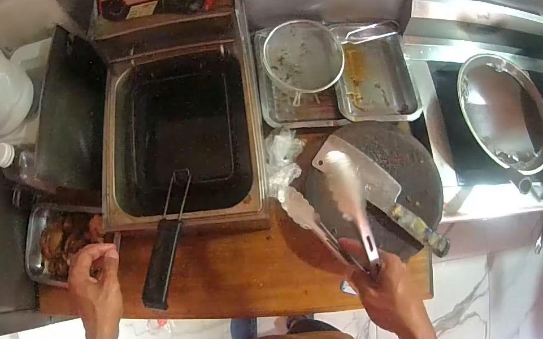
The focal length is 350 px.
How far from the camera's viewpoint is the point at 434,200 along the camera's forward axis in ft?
2.105

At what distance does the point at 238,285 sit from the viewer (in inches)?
26.19

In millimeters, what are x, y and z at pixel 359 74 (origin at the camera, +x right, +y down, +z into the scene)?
(207, -222, 772)

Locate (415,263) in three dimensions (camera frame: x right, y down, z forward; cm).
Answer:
(30.3, 18.2, 65.7)

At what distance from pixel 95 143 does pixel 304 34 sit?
1.690 feet

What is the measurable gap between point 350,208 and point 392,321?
5.78 inches

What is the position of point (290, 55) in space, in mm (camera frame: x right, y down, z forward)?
(49, -259, 764)

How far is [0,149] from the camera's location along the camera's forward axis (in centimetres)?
44.9

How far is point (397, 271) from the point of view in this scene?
392mm

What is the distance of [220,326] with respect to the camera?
1.371 meters

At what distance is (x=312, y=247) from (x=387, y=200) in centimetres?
17.3

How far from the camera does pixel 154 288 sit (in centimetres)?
46.7

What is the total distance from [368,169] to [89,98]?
1.879 ft

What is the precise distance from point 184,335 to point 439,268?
115.6 cm

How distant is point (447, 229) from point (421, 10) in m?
1.103

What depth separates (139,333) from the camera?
4.201 feet

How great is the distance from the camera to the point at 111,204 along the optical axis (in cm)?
55.0

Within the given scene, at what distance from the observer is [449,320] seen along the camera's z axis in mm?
1322
